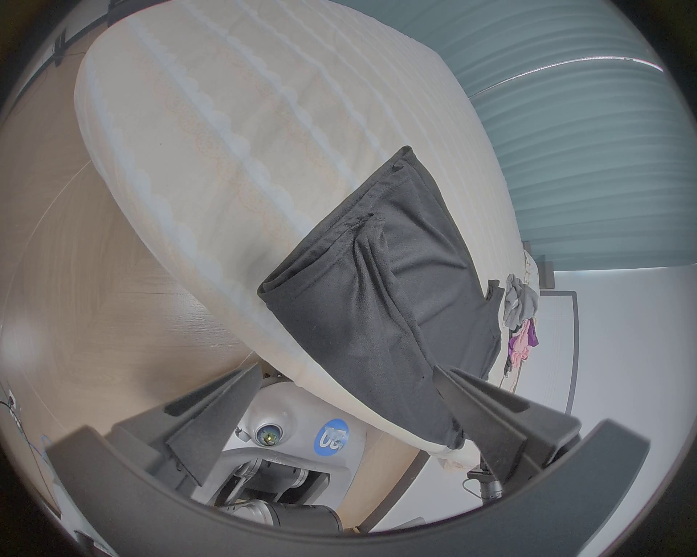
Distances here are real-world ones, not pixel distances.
Quick check: how far is the spot at pixel [303, 117] from the spot at pixel [335, 302]? A rough figure will do. Reply in plain English.

The straight-line distance between the spot at pixel [303, 117] and the spot at pixel [335, 302] is 184 mm.

Find the distance between the spot at pixel [244, 288] and the camera. A rough figure will do. Reply in plain English.

The depth of the spot at pixel [244, 288] is 127 mm.

Is the camera closer to the spot at pixel [297, 305] than to the spot at pixel [340, 380]? (yes/no)

yes

Who's closer to the camera, the spot at pixel [210, 257] or the spot at pixel [321, 116]? Reply in plain English.

In the depth comparison of the spot at pixel [210, 257] and the spot at pixel [321, 116], the closer one is the spot at pixel [210, 257].

